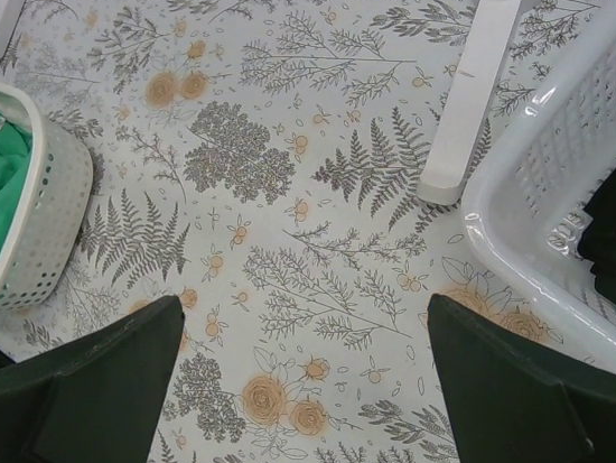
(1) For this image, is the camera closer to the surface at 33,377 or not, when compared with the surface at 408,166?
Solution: yes
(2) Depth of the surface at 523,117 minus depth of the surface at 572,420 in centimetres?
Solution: 15.8
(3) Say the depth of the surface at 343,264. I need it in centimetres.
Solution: 35.6
